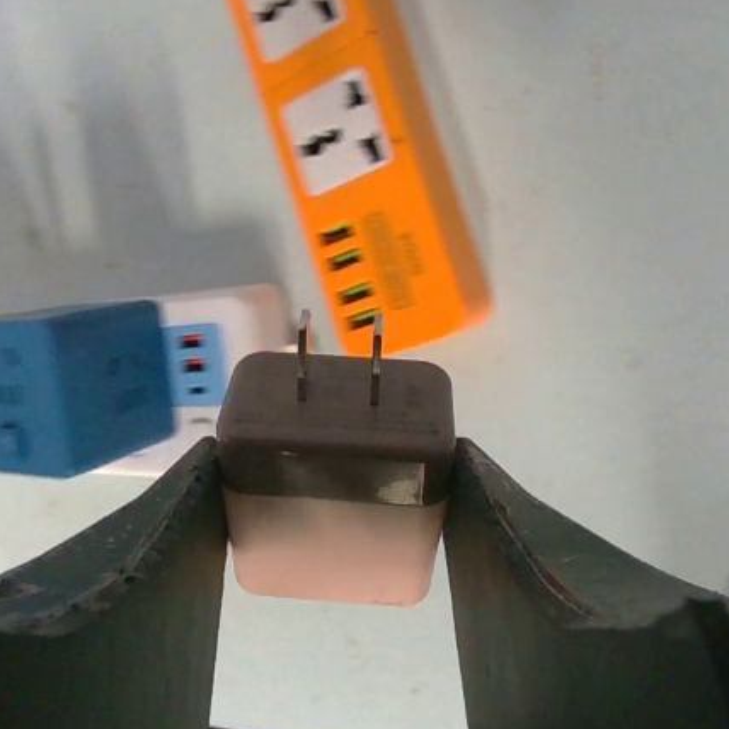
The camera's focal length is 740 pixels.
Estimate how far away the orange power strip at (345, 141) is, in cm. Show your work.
True span ~ 5.4 cm
Edge pixels: (283, 162), (430, 114)
Span in pixels = sqrt((430 - 283)**2 + (162 - 114)**2) = 155 px
Depth = focal length * true span / span in pixels = 740 * 5.4 / 155 = 25.8 cm
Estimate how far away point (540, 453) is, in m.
0.269
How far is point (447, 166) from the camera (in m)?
0.263
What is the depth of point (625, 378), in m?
0.249
